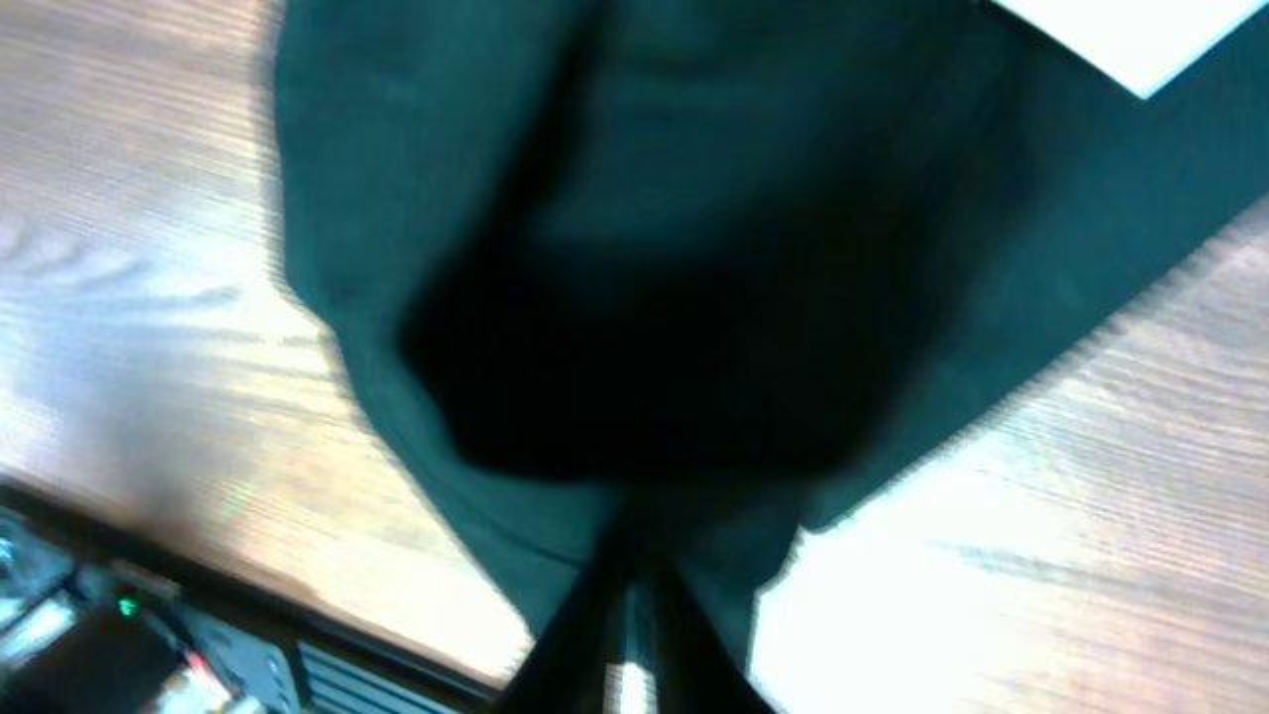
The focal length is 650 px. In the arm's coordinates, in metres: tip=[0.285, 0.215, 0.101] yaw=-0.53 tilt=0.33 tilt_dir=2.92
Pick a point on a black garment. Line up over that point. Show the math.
Black garment: pixel (706, 237)
Going straight down, the gripper lands at: (742, 308)
Error right in the picture ≈ -0.011 m
Error up in the picture ≈ 0.018 m
Picture right, in the arm's axes = (cos(yaw), sin(yaw)) = (cos(-0.53), sin(-0.53)) = (0.863, -0.506)
Picture up, in the arm's axes = (-sin(yaw), cos(yaw)) = (0.506, 0.863)
Move = error right × picture right + error up × picture up = -0.011 × (0.863, -0.506) + 0.018 × (0.506, 0.863) = (0.000, 0.021) m
New position = tip + move = (0.285, 0.215) + (0.000, 0.021) = (0.285, 0.236) m
Length of the move = √(0.000² + 0.021²) = 0.021 m
Lined up before the move (within 0.02 m)? 0.021 ≥ 0.02, so no
